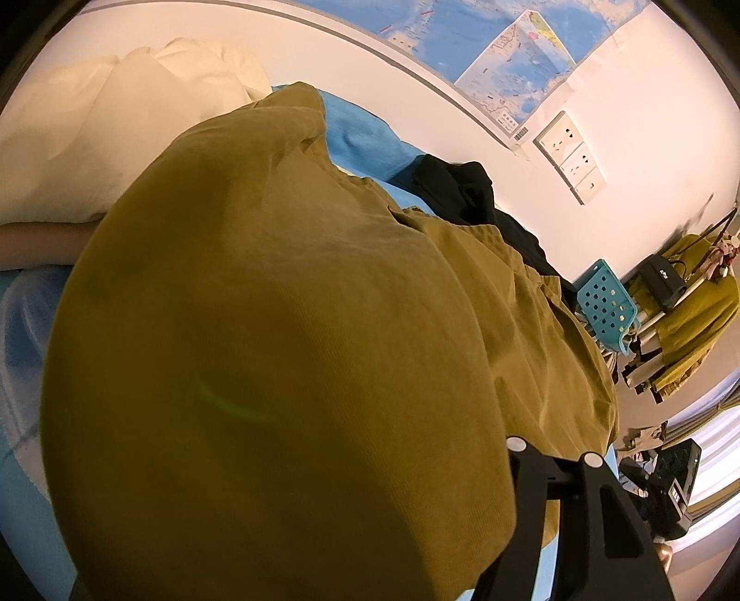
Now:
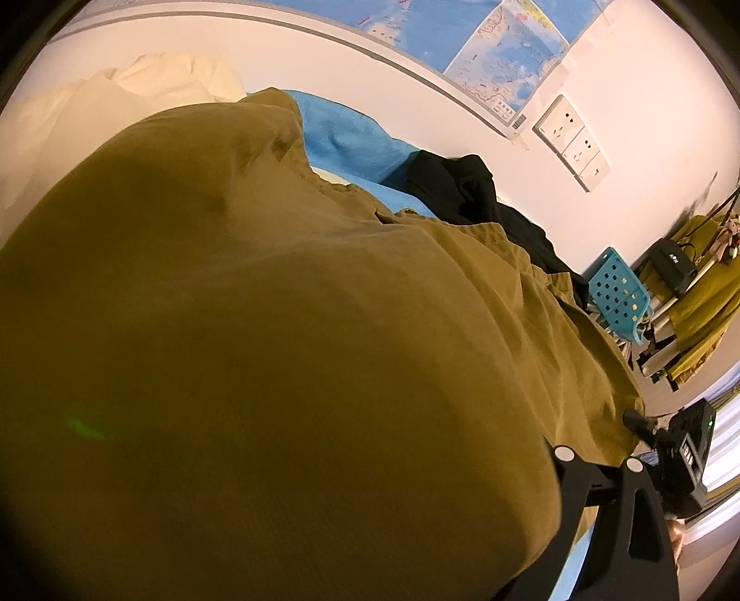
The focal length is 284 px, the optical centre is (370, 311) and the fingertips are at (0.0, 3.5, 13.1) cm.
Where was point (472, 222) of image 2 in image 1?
[471, 224]
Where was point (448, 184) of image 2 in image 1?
[452, 188]
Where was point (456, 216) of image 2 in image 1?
[457, 218]
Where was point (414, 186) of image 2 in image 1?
[420, 187]
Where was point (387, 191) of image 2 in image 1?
[396, 190]
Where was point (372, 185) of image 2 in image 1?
[382, 182]
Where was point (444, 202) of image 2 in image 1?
[447, 204]
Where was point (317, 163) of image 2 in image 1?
[331, 160]
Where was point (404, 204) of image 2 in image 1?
[412, 202]
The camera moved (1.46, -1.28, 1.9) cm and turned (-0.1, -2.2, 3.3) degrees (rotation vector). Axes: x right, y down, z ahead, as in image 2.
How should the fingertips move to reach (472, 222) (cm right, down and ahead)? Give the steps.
Same point in image 1: (471, 224)
Lens distortion: small
With the camera's turn undone = (471, 224) rotated by (0.1, 2.2, -3.3) degrees = (478, 216)
Disparity in x = 478 - 472 = 6 px, too small to triangulate
Estimated depth: about 31.0 cm
Right of the camera: about 12.1 cm
Down from the camera: about -10.6 cm
Offset = (right, down, depth) - fingertips = (12.1, -10.6, 31.0) - (0.0, 3.5, 13.1) = (12.1, -14.1, 17.9) cm
Between the fingers? no
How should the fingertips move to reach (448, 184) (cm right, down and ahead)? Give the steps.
Same point in image 1: (452, 188)
Lens distortion: too large to triangulate
Estimated depth: about 29.9 cm
Right of the camera: about 9.1 cm
Down from the camera: about -14.9 cm
Offset = (right, down, depth) - fingertips = (9.1, -14.9, 29.9) - (0.0, 3.5, 13.1) = (9.1, -18.4, 16.8) cm
Between the fingers? no
